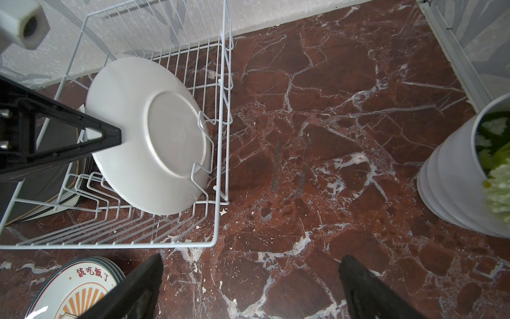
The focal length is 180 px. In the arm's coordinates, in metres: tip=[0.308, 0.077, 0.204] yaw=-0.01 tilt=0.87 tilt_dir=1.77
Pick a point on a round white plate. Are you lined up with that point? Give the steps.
Round white plate: at (139, 97)
Going straight down, the gripper lands at: (277, 246)
Offset right in the image ~ -0.143 m
Offset up in the image ~ 0.159 m
Image right, in the arm's axes = (cos(yaw), sin(yaw)) = (cos(-0.01), sin(-0.01)) = (1.000, -0.010)
Image up, in the arm's axes = (-sin(yaw), cos(yaw)) = (0.010, 1.000)
Move = offset right * image right + offset up * image up = -0.143 * (1.000, -0.010) + 0.159 * (0.010, 1.000) = (-0.141, 0.160) m
New position = tip + move = (0.308, 0.077) + (-0.141, 0.160) = (0.167, 0.237) m
Distance to move = sqrt((-0.141)**2 + 0.160**2) = 0.213 m
Lined up (within 0.02 m)? 0.213 >= 0.02, so no
